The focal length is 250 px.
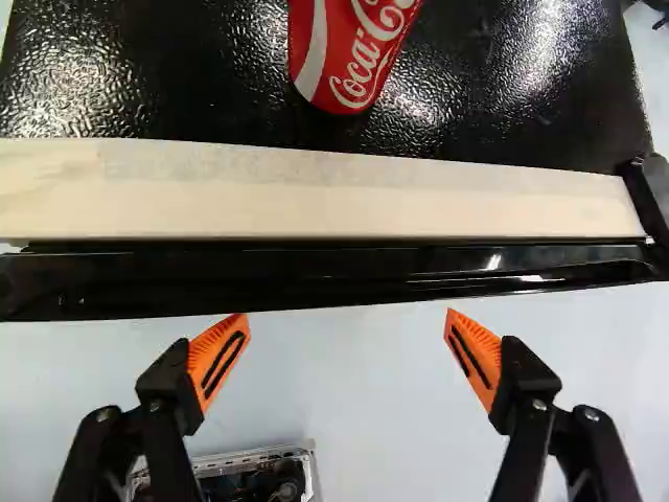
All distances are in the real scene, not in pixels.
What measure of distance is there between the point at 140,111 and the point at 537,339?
1476mm

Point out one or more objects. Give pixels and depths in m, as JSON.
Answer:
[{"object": "red cylindrical can", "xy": [355, 53], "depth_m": 0.116}]

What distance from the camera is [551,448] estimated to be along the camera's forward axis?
10.4cm

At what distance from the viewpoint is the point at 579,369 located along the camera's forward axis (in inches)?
45.96

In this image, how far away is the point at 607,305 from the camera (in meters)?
1.24

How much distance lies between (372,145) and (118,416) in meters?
0.18

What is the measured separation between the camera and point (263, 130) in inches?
5.67

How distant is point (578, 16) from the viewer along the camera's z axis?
208mm

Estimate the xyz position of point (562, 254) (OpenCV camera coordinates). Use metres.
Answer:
(0.168, -0.005, 0.189)

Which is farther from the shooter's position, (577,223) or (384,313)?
(384,313)

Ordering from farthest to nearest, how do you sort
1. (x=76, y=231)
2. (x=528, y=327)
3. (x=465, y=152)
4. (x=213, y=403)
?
(x=528, y=327) > (x=213, y=403) > (x=465, y=152) > (x=76, y=231)

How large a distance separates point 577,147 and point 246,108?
0.24 meters

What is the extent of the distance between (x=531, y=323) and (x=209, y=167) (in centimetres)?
140.2

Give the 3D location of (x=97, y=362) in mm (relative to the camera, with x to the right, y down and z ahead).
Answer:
(-767, 313, 759)

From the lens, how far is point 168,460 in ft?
0.28

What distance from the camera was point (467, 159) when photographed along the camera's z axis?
16.8 centimetres

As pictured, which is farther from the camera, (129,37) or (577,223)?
(577,223)

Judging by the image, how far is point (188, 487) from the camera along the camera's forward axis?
0.08m
